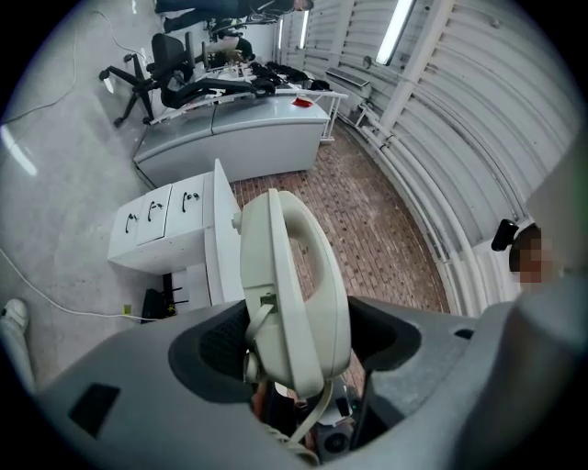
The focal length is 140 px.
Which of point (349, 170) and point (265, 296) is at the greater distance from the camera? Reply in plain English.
Farther: point (349, 170)
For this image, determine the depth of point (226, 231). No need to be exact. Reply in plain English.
It's about 52cm away.
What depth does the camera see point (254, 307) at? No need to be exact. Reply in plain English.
About 9cm from the camera.
